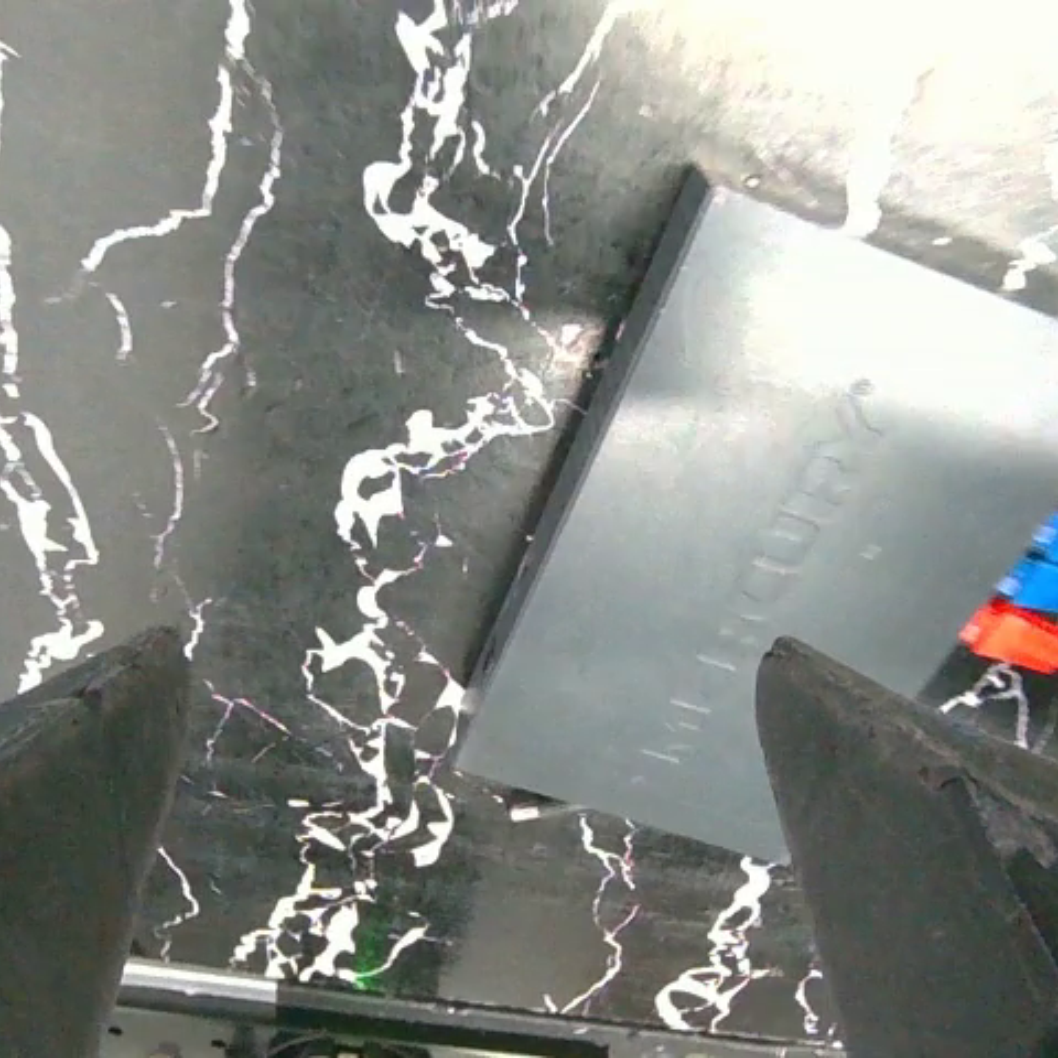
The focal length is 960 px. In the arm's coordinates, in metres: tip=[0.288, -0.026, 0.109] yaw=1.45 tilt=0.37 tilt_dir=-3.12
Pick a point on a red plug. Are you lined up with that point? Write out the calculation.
Red plug: at (1012, 638)
Spot straight below the gripper: (496, 423)
Gap right in the image: about 0.128 m
Gap up in the image: about -0.046 m
Image right, in the arm's axes = (cos(yaw), sin(yaw)) = (cos(1.45), sin(1.45)) = (0.121, 0.993)
Image up, in the arm's axes = (-sin(yaw), cos(yaw)) = (-0.993, 0.121)
Move = gap right * image right + gap up * image up = 0.128 * (0.121, 0.993) + (-0.046) * (-0.993, 0.121) = (0.061, 0.122) m
Target = tip + move = (0.288, -0.026) + (0.061, 0.122) = (0.349, 0.096) m
Length of the move = sqrt(0.061^2 + 0.122^2) = 0.136 m
Lined up (within 0.02 m)? 0.136 >= 0.02, so no
